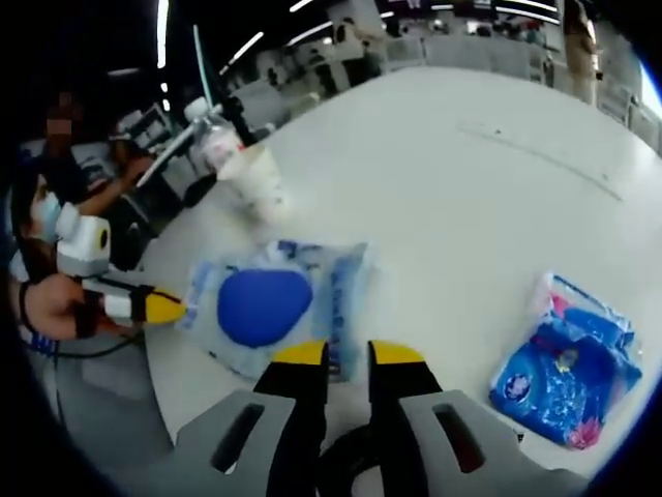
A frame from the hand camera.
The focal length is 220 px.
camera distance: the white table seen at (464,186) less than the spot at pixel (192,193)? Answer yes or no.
Yes.
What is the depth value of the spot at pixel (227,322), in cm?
Roughly 17.1 centimeters.
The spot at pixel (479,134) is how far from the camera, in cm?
Roughly 24.4 centimeters.
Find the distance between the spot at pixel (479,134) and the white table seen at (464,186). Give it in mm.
Roughly 137 millimeters.
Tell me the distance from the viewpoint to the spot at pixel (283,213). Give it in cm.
Roughly 25.7 centimeters.
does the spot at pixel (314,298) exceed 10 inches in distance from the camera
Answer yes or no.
No.
